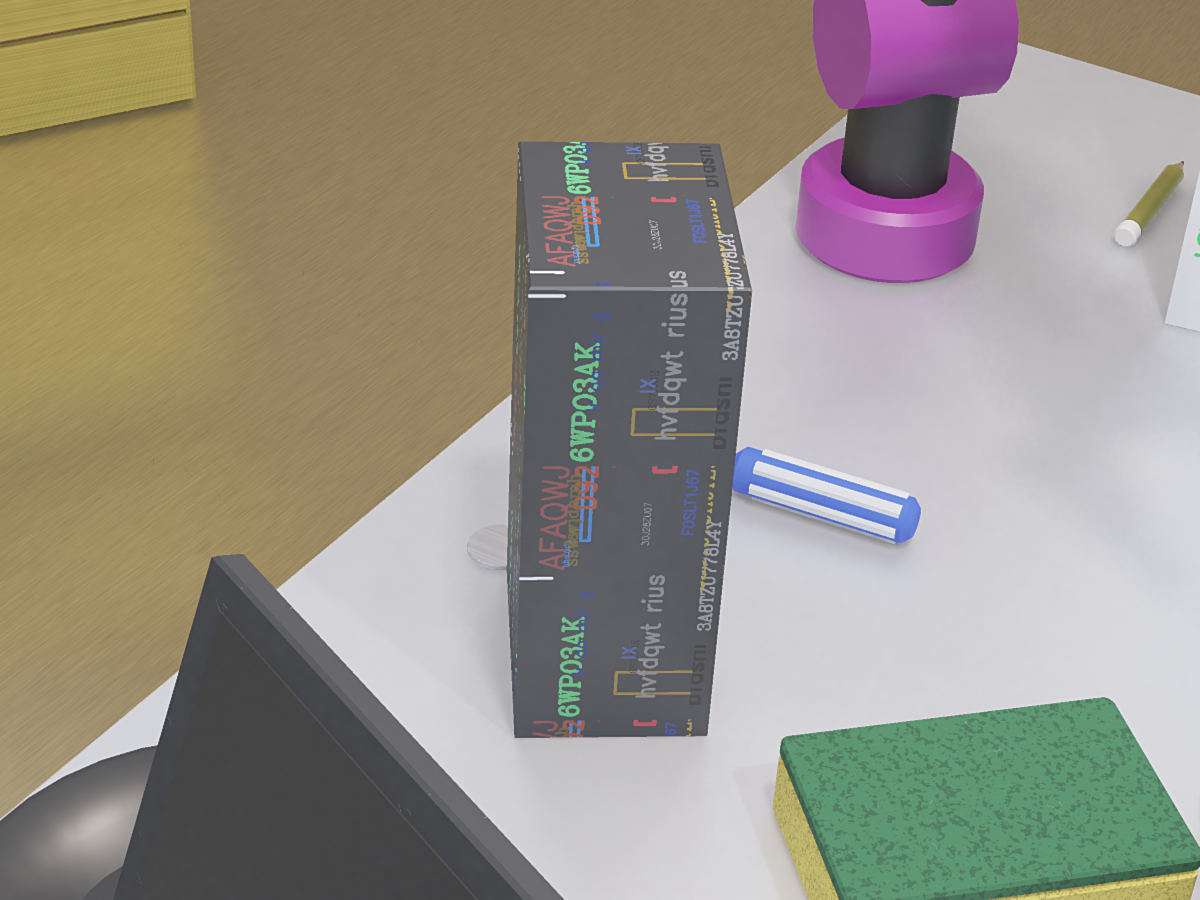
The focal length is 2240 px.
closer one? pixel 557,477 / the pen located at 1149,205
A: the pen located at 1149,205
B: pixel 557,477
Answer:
B
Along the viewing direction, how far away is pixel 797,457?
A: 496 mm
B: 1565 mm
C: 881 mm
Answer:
C
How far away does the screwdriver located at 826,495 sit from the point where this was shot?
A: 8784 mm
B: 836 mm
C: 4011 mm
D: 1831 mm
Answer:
B
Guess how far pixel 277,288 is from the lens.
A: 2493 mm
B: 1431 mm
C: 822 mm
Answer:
A
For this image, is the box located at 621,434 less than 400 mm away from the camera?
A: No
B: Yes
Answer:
A
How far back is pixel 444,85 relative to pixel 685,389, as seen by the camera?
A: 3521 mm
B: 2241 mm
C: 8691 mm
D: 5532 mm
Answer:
B
